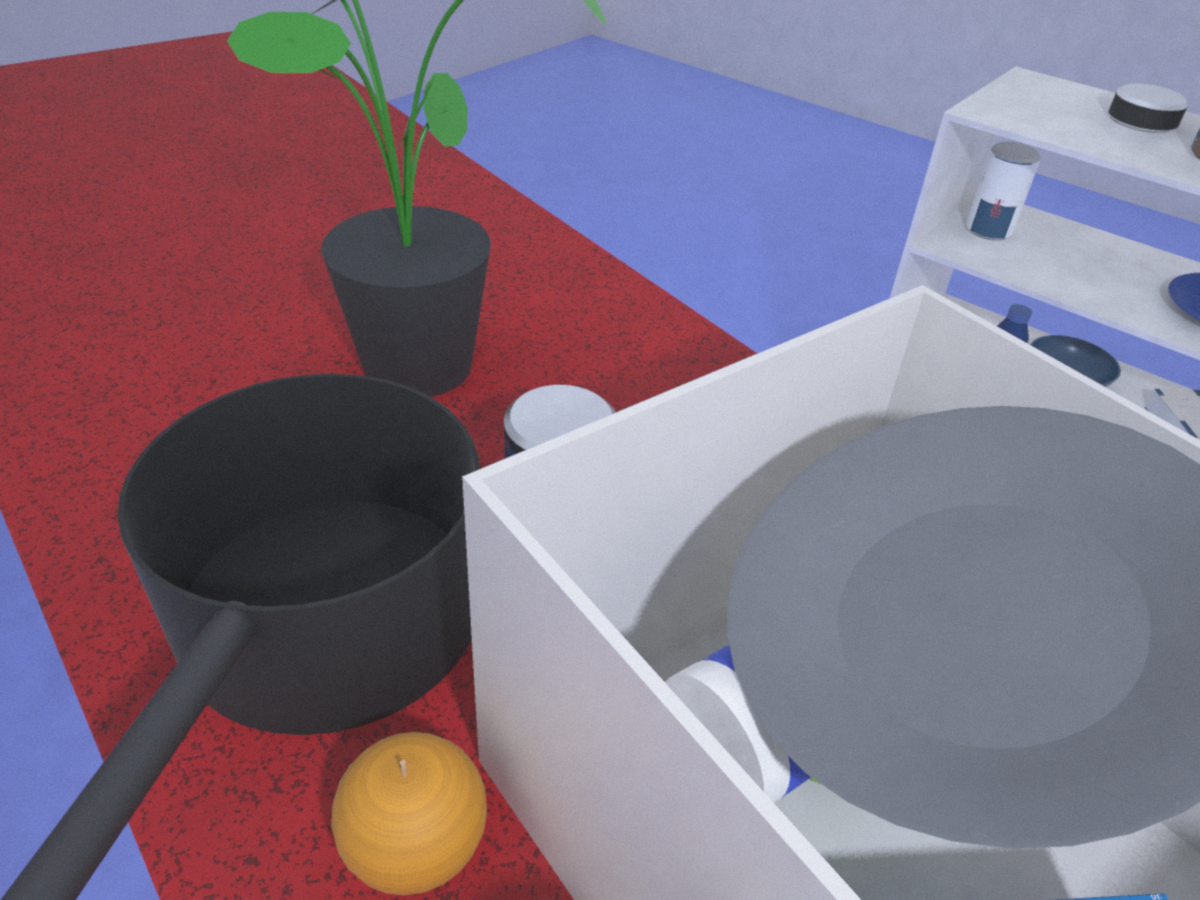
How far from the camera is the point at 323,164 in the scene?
3.671ft

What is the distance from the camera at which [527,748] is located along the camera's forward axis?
17.77 inches

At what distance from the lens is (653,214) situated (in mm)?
3005

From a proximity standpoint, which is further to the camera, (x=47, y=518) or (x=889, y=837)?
(x=47, y=518)

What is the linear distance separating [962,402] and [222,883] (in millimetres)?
473

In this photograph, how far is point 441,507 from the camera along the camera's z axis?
652 millimetres

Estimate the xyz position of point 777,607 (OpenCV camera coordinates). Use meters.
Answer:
(0.081, 0.072, 0.425)

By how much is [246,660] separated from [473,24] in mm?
3780

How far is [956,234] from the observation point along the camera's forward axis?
1.347 meters

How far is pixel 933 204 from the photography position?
1307 millimetres

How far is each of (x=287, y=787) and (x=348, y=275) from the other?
0.368 m

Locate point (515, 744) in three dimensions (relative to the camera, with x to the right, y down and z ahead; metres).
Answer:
(-0.042, 0.147, 0.465)

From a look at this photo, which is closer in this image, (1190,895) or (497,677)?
(497,677)

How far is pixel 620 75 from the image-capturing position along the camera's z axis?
156.36 inches

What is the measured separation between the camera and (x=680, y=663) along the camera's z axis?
0.589 m

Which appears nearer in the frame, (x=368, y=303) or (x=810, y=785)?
(x=810, y=785)

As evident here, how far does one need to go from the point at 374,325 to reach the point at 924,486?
446mm
